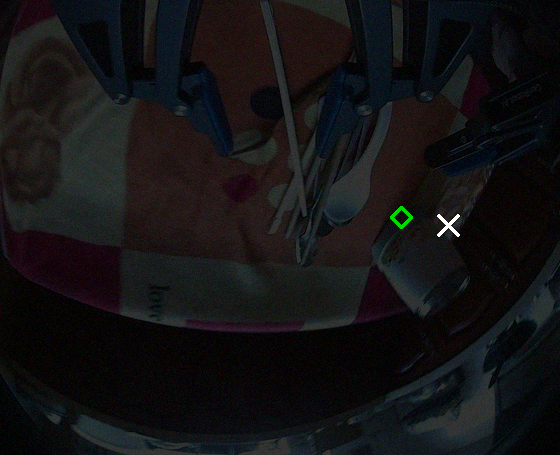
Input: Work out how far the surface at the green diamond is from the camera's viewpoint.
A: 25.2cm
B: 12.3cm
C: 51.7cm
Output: A
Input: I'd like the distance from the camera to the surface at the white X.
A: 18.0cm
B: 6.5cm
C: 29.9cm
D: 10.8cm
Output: C
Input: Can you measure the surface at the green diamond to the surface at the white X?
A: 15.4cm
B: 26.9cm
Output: A
